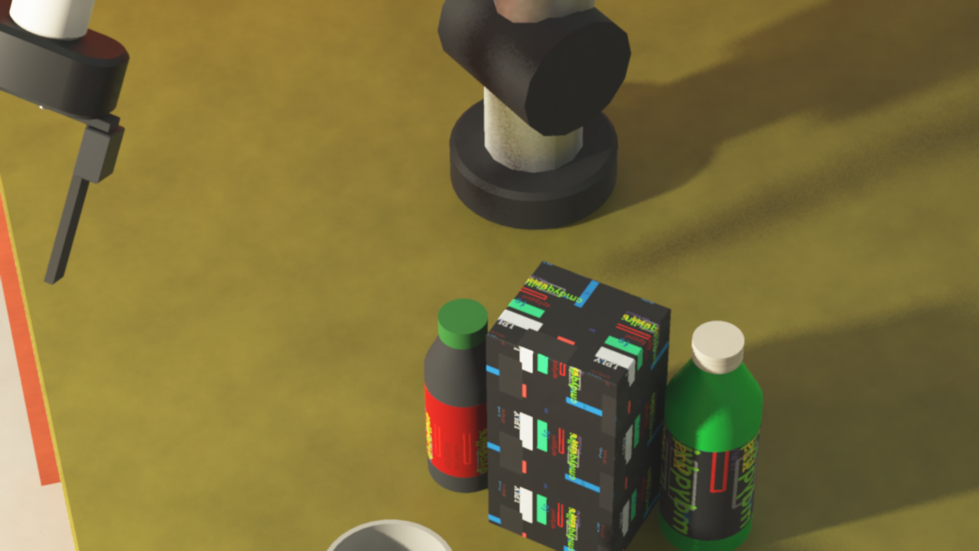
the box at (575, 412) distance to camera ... 1.6 m
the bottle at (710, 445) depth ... 1.6 m
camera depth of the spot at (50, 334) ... 1.8 m
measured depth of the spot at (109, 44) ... 1.6 m
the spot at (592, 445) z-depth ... 1.6 m
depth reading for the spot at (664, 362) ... 1.6 m
